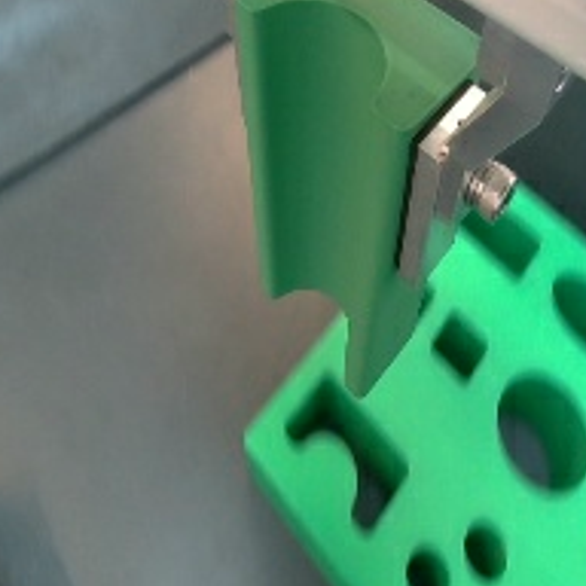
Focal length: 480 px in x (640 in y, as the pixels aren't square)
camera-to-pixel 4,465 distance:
12.0 in
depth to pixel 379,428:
10.4 in
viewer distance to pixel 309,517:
9.7 in
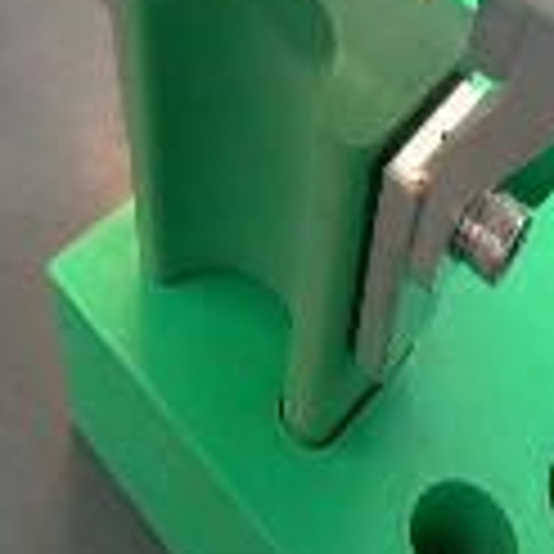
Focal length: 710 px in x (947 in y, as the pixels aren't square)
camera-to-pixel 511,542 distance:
5.6 in
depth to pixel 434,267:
4.4 in
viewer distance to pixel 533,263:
7.2 in
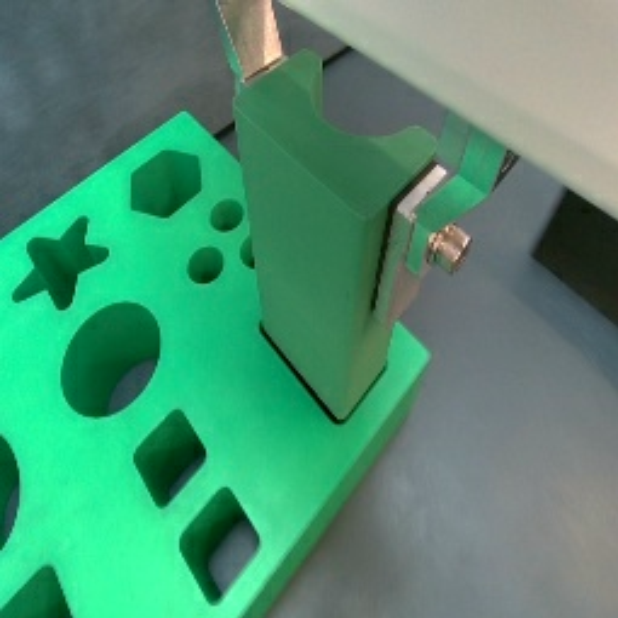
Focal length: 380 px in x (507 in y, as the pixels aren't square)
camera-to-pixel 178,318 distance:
8.2 in
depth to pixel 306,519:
6.4 in
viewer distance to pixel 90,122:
11.8 in
